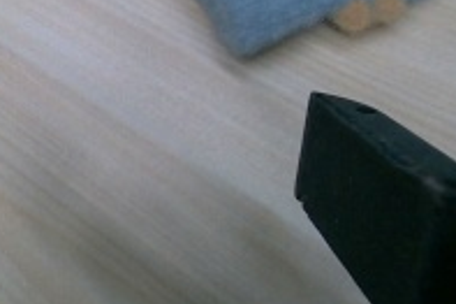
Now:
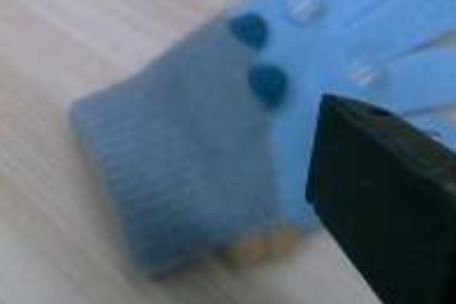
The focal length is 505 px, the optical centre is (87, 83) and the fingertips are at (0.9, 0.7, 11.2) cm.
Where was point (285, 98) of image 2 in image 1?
out of view
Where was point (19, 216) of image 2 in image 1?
[102, 30]
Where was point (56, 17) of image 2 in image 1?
out of view
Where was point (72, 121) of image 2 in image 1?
out of view
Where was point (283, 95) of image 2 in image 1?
out of view
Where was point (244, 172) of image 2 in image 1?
out of view
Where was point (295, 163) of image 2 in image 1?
out of view
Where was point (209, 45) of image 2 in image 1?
out of view
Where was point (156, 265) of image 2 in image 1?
[260, 34]
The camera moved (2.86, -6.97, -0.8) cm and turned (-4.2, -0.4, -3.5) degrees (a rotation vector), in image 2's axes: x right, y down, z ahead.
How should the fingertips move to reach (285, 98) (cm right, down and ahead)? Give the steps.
Same point in image 1: out of view, so can't triangulate
Depth: about 15.0 cm
Right of the camera = (x - centre x) * depth / focal length = (285 - 87) * 15.0 / 505 = 5.9 cm
Down from the camera = (y - centre y) * depth / focal length = (98 - 83) * 15.0 / 505 = 0.4 cm
Offset = (right, down, depth) - fingertips = (5.9, 0.4, 15.0) - (0.9, 0.7, 11.2) = (5.0, -0.3, 3.8) cm
Between the fingers? no
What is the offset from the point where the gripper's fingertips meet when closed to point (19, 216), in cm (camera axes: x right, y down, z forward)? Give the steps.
Same point in image 1: (102, 30)
Lens distortion: small
Corrected for the turn = (102, 30) rotated by (4.2, 0.4, 3.5) degrees = (110, -7)
Disparity in y = -7 - 216 = -223 px
Pixels from centre = -7 - 83 = -90 px
Depth = (focal length * move down - pixels from centre * move ahead) / disparity = (505 * (-6.97) - (-90) * (-0.8)) / (-223) = (-3519.85 - 72) / (-223) = -3591.85 / (-223) = 16.1 cm
Right of the camera = (x - centre x) * depth / focal length = (19 - 87) * 16.1 / 505 = -2.2 cm
Down from the camera = (y - centre y) * depth / focal length = (216 - 83) * 16.1 / 505 = 4.2 cm
Offset = (right, down, depth) - fingertips = (-2.2, 4.2, 16.1) - (0.9, 0.7, 11.2) = (-3.1, 3.5, 4.9) cm
Between the fingers? no
